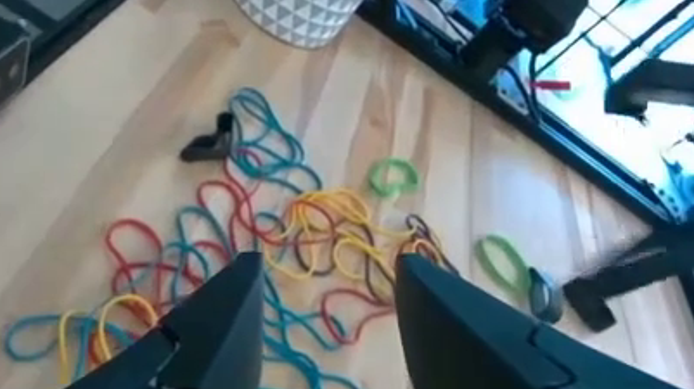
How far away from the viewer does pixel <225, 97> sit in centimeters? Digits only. 45.1
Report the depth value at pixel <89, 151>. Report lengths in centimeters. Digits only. 34.2
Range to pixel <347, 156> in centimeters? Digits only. 50.2
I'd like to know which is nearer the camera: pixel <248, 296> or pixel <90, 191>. pixel <248, 296>
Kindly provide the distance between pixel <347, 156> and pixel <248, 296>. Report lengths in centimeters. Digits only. 42.1
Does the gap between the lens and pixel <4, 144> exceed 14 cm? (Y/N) Y.
